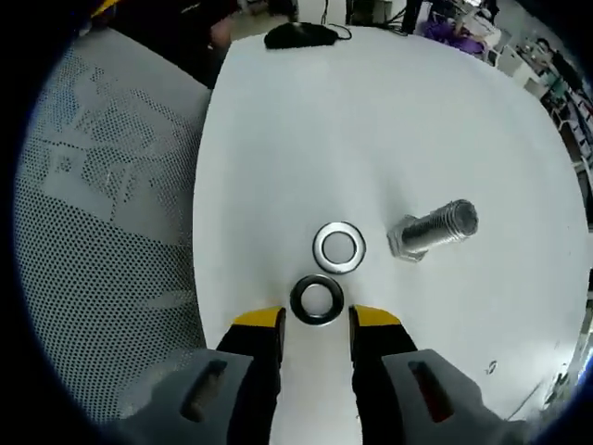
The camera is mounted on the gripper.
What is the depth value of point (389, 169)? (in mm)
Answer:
149 mm.
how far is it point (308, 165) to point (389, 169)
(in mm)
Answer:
68 mm.
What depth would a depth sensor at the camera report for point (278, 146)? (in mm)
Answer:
157 mm.
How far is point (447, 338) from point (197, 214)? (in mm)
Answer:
241 mm.
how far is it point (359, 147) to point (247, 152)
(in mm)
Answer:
96 mm.
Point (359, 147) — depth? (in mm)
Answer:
154 mm.
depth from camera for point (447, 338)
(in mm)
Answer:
114 mm.
